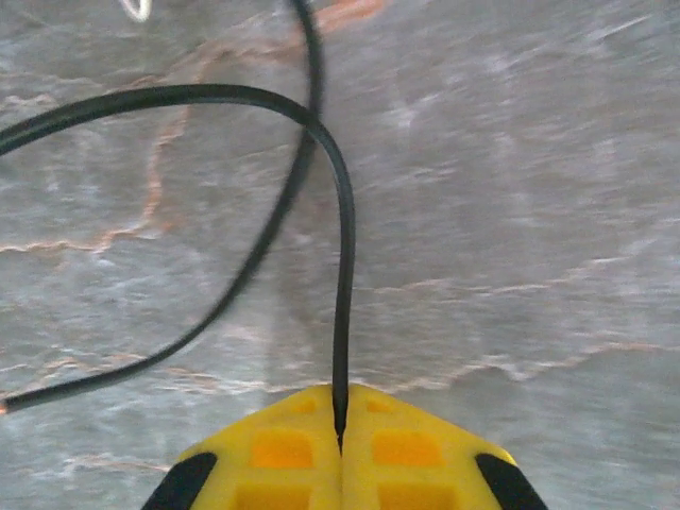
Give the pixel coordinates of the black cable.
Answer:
(345, 244)

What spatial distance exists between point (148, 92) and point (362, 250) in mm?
62

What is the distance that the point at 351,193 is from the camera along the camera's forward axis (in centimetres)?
9.2

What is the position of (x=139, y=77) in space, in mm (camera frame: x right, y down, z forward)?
(-48, -41, 97)

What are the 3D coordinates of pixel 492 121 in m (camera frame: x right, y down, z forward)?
(0.031, -0.027, 0.086)

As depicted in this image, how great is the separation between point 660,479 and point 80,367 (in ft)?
0.469

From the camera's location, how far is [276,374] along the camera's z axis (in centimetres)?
10.2

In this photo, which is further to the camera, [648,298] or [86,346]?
[86,346]

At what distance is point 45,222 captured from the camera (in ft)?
0.348

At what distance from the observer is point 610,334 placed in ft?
0.288

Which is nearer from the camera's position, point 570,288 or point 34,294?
point 570,288

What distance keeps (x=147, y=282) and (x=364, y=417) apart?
64mm

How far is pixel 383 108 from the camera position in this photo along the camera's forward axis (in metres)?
0.089

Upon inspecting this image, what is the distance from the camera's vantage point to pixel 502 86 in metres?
0.085

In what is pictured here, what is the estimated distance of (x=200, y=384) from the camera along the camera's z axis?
0.105 meters

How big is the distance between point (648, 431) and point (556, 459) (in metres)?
0.020

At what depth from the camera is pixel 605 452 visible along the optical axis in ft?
0.300
